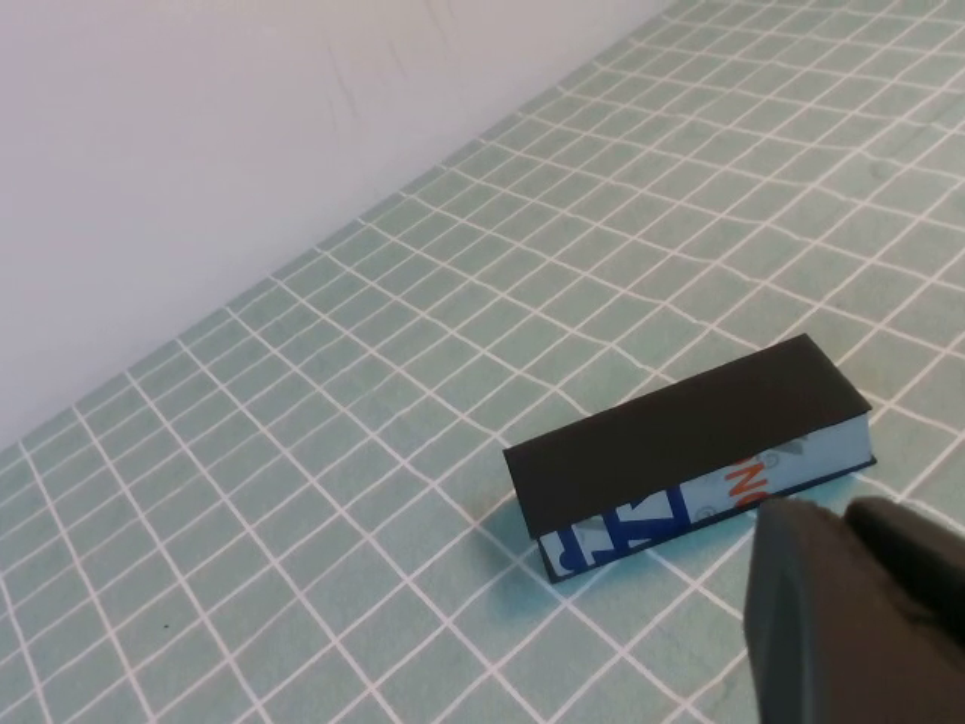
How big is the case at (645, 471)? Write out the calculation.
True size: about 16.9 cm
Endpoints: (524, 517), (859, 391)
Apparent size = sqrt((859 - 524)^2 + (517 - 391)^2) = 358 px
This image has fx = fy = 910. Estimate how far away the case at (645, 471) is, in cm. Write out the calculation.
Distance = focal length * true size / apparent size = 910 * 16.9 / 358 = 43.0 cm
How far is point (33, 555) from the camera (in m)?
0.619
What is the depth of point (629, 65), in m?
0.872
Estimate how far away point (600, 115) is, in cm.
81.7
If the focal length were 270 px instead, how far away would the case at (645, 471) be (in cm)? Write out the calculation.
Distance = focal length * true size / apparent size = 270 * 16.9 / 358 = 12.7 cm
